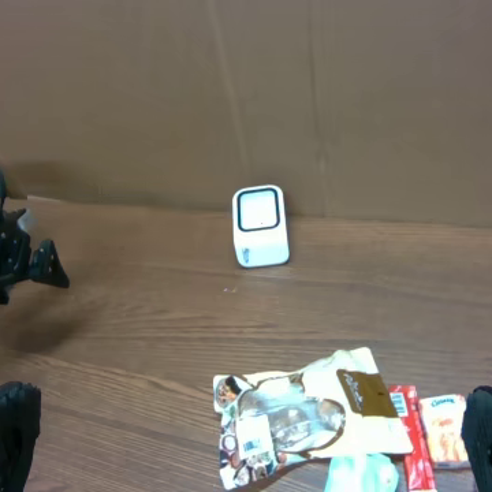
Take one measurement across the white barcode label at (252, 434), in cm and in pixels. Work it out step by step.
True size ≈ 4.3 cm
Edges: (250, 417), (256, 453)
Size in the image = sqrt((256 - 250)^2 + (453 - 417)^2) = 36 px
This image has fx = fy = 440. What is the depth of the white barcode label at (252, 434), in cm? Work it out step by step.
Depth = focal length * true size / size in the image = 440 * 4.3 / 36 = 52.6 cm
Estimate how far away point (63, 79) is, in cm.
81.2
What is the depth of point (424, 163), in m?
0.70
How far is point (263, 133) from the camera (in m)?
0.75
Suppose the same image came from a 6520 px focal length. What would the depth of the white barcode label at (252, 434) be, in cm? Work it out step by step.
Depth = focal length * true size / size in the image = 6520 * 4.3 / 36 = 778.8 cm
